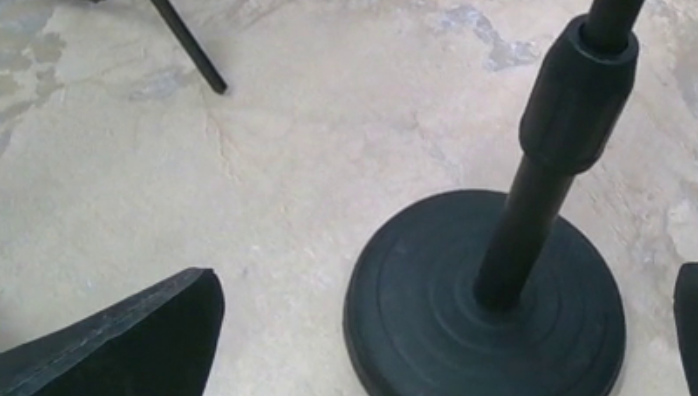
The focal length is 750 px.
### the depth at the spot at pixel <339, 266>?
30.8 centimetres.

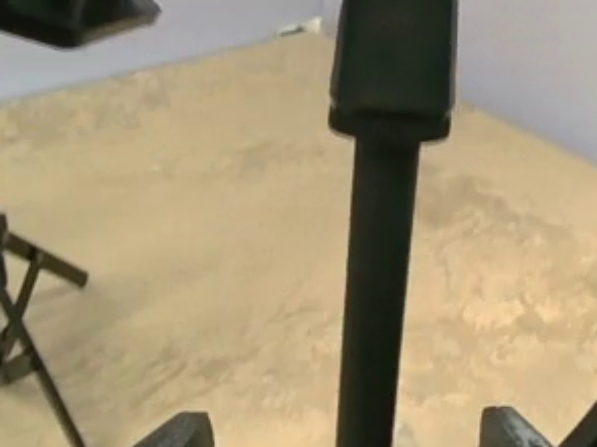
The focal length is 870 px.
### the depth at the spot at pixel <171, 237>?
55.5 centimetres.

